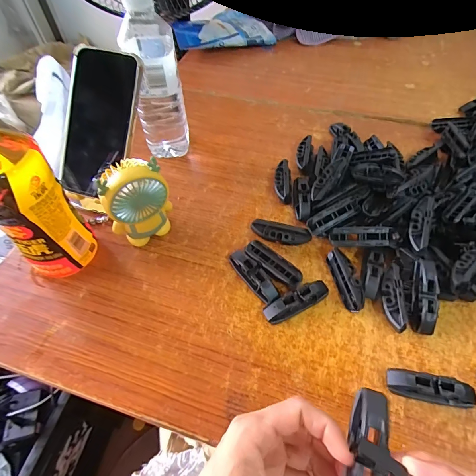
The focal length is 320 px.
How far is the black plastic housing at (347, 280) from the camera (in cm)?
34.4
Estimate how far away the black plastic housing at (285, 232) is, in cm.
38.0
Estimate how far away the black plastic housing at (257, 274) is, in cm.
34.8
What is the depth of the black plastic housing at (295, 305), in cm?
33.0
